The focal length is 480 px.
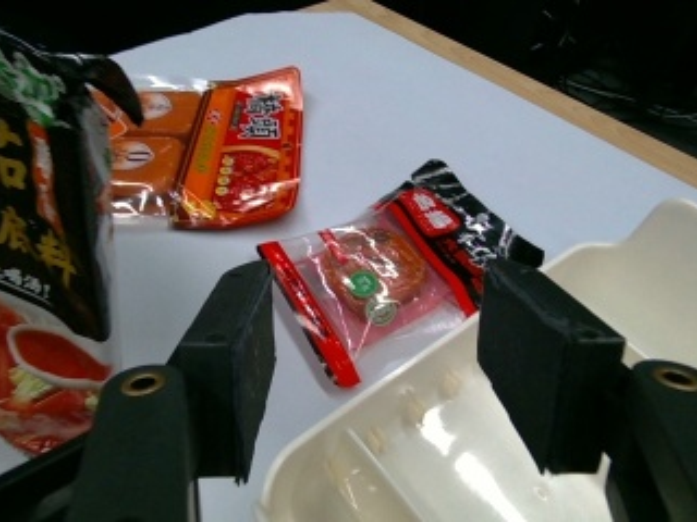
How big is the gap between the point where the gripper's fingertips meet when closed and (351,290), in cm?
16.0

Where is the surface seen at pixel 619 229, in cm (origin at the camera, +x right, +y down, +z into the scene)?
(19.3, -2.3, 34.1)

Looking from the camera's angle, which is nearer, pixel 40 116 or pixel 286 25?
pixel 40 116

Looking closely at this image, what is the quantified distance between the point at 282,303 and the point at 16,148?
174mm

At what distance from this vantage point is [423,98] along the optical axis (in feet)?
1.469

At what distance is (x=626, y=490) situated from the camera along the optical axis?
6.5cm

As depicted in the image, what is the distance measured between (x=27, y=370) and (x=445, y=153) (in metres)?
0.324

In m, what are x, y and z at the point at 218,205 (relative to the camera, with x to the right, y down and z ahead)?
(-0.090, -0.039, 0.328)

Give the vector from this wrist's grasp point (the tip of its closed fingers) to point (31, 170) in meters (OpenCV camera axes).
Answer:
(-0.097, -0.032, 0.020)

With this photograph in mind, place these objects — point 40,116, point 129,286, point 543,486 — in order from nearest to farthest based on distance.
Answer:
1. point 40,116
2. point 543,486
3. point 129,286

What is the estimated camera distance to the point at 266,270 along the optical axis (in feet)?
0.309

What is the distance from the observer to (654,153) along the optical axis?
1.393 ft

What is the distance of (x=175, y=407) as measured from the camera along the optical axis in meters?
0.060

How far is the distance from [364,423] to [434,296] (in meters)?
0.100

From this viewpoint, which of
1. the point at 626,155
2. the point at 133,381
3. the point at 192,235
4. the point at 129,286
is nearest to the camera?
the point at 133,381

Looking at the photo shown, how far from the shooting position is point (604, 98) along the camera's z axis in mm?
1728

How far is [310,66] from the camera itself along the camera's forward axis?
48.2cm

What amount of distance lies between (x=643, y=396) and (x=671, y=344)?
0.755 ft

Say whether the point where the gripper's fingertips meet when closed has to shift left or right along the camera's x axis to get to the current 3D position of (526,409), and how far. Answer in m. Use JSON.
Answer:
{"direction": "right", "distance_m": 0.024}

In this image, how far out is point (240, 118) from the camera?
401mm

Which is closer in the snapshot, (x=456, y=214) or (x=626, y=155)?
(x=456, y=214)

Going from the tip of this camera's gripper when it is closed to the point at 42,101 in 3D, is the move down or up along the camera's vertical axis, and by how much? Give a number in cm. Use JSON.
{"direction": "up", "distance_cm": 4.9}

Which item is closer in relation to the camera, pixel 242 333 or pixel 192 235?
pixel 242 333

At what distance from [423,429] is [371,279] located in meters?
0.086

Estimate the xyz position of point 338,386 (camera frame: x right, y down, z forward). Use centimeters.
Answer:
(-0.5, 6.5, 24.6)

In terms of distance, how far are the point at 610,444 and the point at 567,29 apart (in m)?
1.954

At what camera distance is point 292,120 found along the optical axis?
15.82 inches
